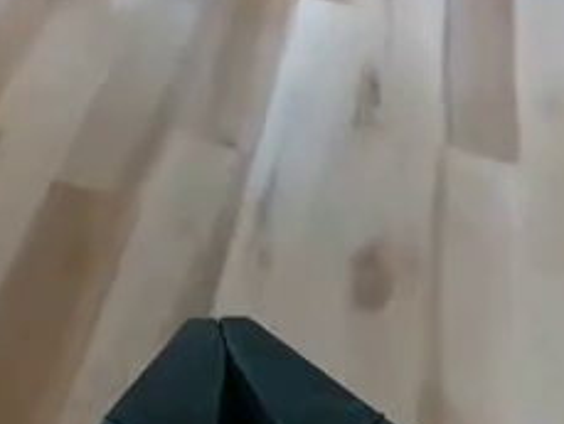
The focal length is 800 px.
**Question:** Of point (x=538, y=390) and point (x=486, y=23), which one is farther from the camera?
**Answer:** point (x=486, y=23)

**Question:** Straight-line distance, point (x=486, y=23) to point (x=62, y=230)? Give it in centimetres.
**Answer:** 29.8 cm

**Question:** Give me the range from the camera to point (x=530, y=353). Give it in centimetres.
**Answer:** 35.4 cm

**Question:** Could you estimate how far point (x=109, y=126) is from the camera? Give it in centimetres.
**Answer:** 38.6 cm

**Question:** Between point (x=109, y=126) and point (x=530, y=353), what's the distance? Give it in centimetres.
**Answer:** 21.5 cm

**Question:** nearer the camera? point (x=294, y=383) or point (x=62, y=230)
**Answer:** point (x=294, y=383)

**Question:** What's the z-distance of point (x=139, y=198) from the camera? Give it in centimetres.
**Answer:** 36.1 cm

